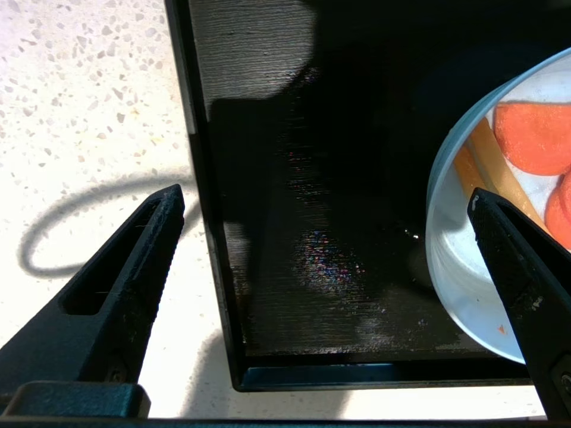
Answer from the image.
measured depth of the surface at (499, 346): 150 mm
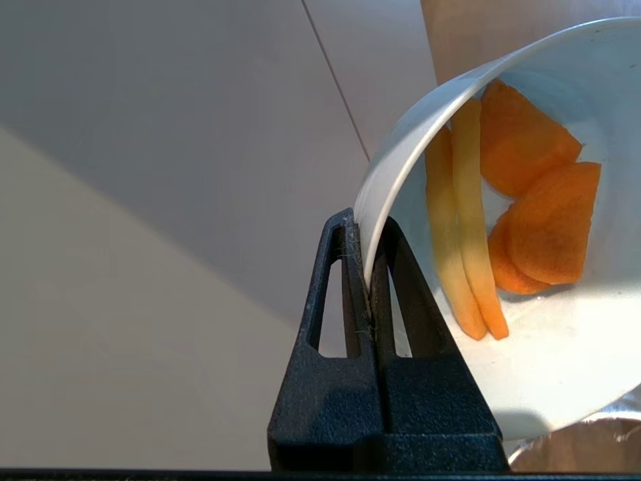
measured depth of the surface at (611, 238): 156 mm
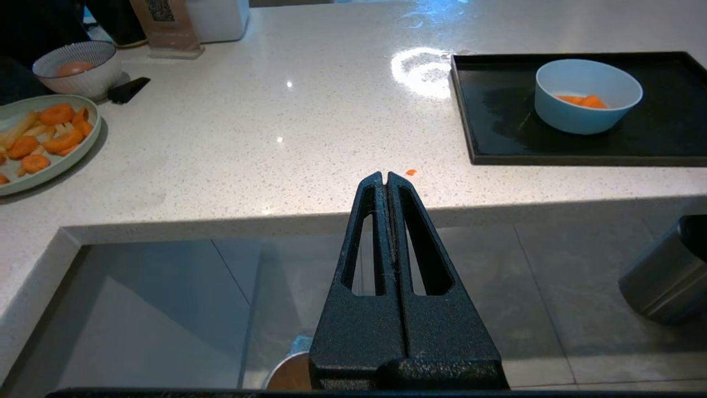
measured depth of the trash bin at (290, 373): 839 mm
